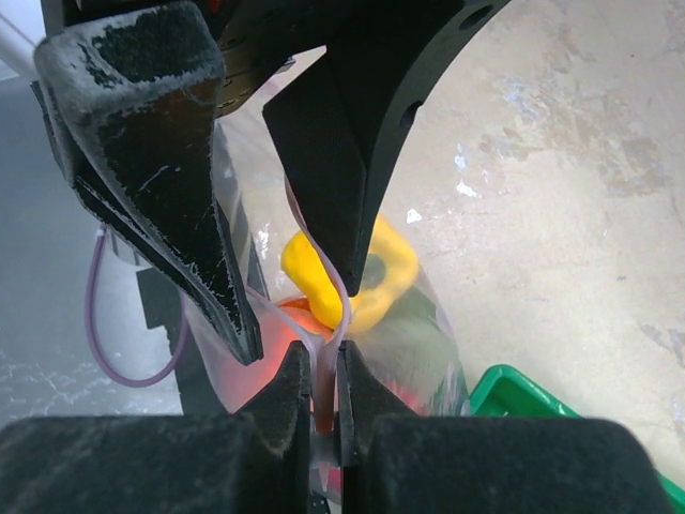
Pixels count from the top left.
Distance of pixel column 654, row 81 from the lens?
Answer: 58.5 centimeters
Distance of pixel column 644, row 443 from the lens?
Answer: 45.0 centimeters
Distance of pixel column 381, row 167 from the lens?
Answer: 13.2 centimeters
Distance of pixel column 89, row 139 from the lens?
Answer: 6.4 centimeters
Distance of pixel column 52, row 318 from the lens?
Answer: 48.2 centimeters
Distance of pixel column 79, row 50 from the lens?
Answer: 5.6 centimeters
